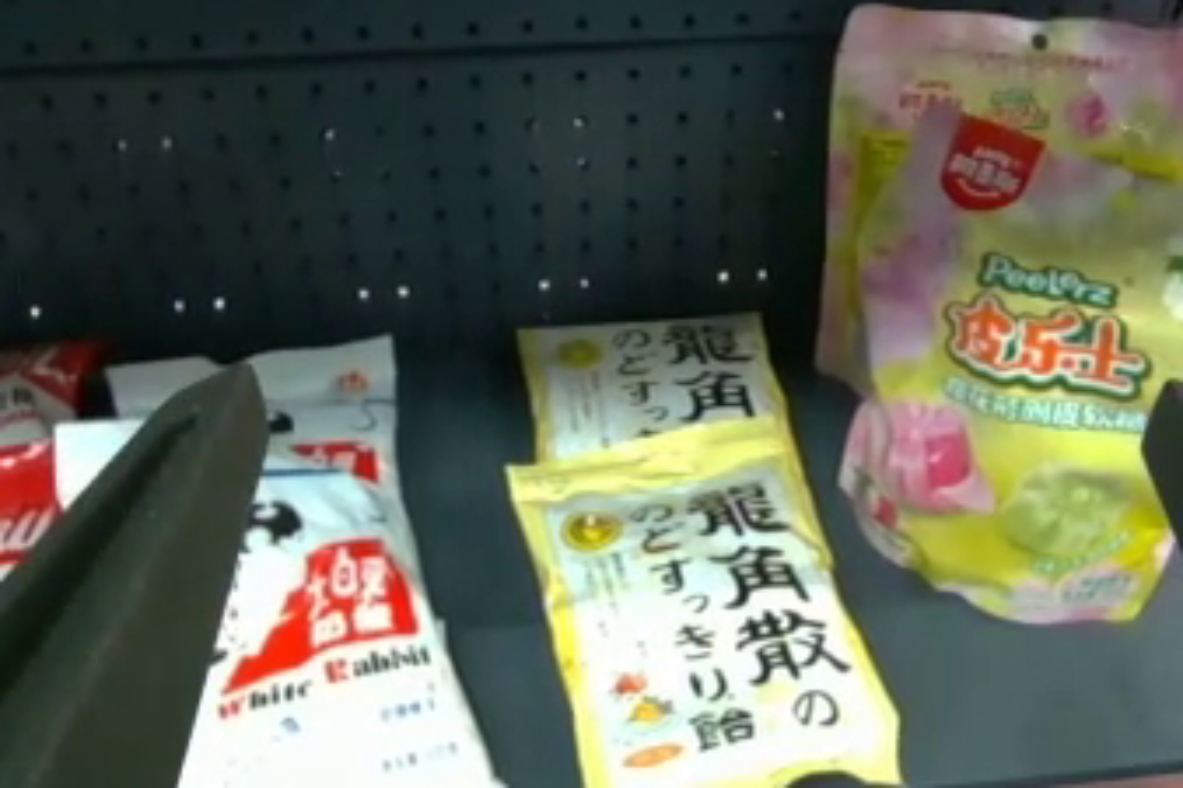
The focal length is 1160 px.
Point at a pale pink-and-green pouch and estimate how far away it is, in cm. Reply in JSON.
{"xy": [1030, 306], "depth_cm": 43.0}
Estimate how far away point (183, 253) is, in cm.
56.4
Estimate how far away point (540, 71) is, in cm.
52.0
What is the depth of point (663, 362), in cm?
58.3
